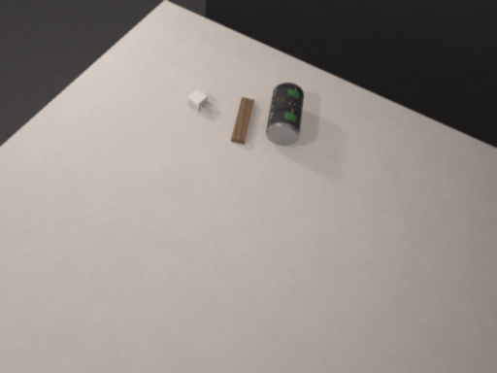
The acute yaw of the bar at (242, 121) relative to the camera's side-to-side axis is 80 degrees.
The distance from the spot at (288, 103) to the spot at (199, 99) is 18.1 cm.
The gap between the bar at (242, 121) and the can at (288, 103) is 3.7 cm.
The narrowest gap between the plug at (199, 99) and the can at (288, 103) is 11.7 cm.
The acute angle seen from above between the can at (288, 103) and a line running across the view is 81 degrees.
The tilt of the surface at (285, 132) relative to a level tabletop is 89 degrees.
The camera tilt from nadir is 34 degrees.
